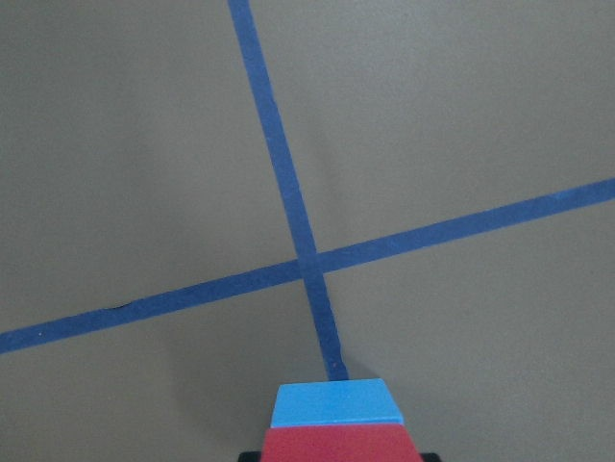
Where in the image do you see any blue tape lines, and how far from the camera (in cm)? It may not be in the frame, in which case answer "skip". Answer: (306, 261), 22 centimetres
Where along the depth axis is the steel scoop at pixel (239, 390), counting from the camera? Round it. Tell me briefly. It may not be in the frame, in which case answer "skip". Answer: skip
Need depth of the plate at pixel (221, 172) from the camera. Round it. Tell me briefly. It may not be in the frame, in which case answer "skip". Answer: skip
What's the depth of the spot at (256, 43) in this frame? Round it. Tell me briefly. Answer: 22 centimetres or so.
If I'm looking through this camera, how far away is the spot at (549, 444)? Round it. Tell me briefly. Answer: 21 centimetres from the camera.
